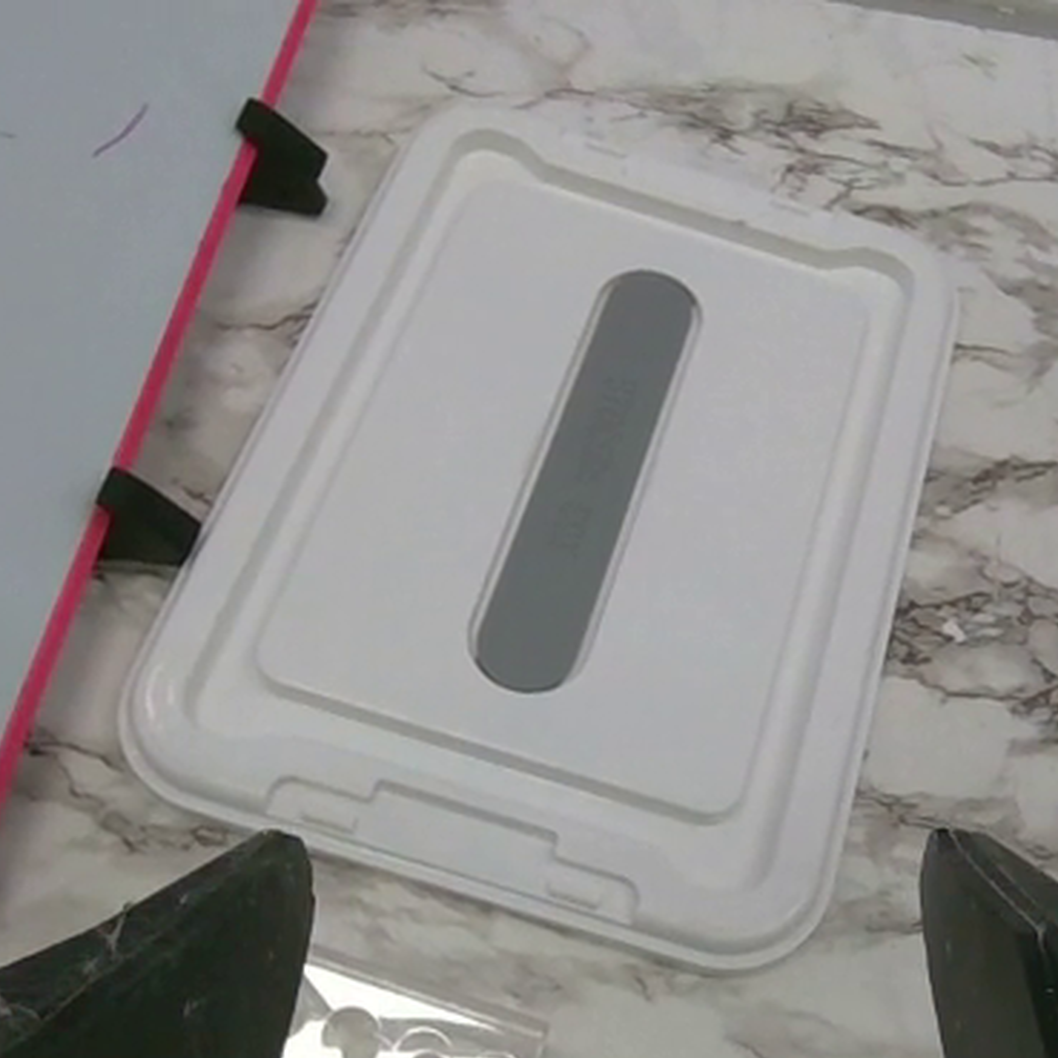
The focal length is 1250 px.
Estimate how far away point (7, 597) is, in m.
0.342
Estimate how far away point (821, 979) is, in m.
0.367
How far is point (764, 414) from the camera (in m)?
0.427
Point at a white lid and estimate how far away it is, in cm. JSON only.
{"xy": [615, 336], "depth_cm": 43.0}
